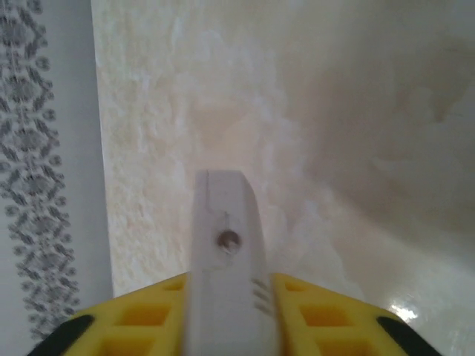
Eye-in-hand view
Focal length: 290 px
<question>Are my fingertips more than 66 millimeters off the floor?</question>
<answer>No</answer>
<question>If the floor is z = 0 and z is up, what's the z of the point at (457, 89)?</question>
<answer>Its height is 0 millimeters.</answer>
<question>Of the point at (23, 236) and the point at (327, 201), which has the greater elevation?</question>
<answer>It's the point at (23, 236).</answer>
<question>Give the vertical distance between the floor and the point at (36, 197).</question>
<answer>It's 69 millimeters up.</answer>
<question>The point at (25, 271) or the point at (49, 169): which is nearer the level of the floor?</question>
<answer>It's the point at (49, 169).</answer>
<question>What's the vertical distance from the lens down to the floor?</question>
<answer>It's 104 millimeters up.</answer>
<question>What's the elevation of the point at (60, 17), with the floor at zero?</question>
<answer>Its height is 16 millimeters.</answer>
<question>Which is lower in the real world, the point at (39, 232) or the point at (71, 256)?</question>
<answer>It's the point at (71, 256).</answer>
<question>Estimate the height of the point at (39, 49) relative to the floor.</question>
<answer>Its height is 41 millimeters.</answer>
